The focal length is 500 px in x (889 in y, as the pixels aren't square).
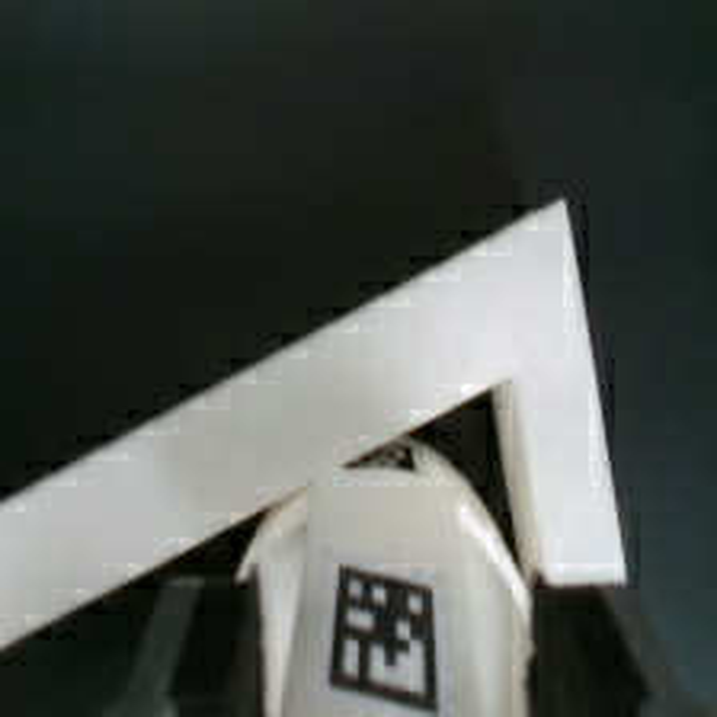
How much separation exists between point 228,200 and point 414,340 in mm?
66

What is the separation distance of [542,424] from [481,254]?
0.095 ft

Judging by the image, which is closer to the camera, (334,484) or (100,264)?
(334,484)

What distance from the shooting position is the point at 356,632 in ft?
0.275

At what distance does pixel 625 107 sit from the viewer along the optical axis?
155mm

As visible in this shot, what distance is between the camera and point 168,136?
156mm

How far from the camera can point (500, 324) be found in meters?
0.128

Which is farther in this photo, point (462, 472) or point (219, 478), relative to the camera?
point (462, 472)

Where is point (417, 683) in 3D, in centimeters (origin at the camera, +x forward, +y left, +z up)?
(8.1, -0.9, -3.0)

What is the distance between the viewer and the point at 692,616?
0.161 meters

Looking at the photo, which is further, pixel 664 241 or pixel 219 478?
pixel 664 241

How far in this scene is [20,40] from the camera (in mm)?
154

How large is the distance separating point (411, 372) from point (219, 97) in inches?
3.07

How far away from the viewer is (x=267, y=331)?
15.8 cm

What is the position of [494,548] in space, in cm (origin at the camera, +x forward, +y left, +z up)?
(12.6, -3.3, -2.7)

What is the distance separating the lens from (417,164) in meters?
0.156

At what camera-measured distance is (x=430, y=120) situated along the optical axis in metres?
0.155

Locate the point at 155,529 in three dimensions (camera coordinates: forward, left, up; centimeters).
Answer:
(12.8, 5.3, -2.5)

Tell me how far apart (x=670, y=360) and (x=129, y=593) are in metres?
0.175

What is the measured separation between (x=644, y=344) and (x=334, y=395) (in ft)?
0.328

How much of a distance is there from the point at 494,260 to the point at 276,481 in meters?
0.063
